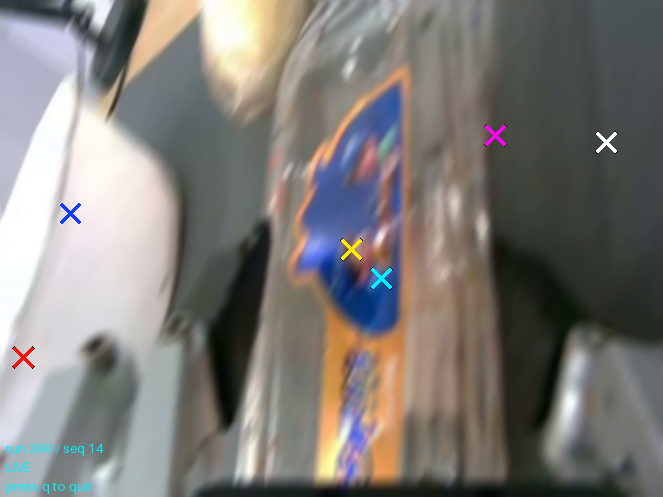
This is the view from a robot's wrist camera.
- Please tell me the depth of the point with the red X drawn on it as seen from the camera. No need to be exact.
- Depth: 206 millimeters.
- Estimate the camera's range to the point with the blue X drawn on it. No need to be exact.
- 224 millimeters from the camera.
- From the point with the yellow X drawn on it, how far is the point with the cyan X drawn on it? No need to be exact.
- Around 16 millimeters, point to point.
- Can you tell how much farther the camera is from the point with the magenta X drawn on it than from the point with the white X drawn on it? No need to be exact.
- It's 26 millimeters deeper.
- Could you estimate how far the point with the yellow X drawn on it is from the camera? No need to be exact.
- Approximately 135 millimeters.
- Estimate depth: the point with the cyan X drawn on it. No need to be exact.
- Estimated at 125 millimeters.
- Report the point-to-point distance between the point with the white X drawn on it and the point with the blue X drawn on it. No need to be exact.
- Approximately 277 millimeters.
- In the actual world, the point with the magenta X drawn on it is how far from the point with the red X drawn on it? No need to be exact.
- Best guess: 264 millimeters.
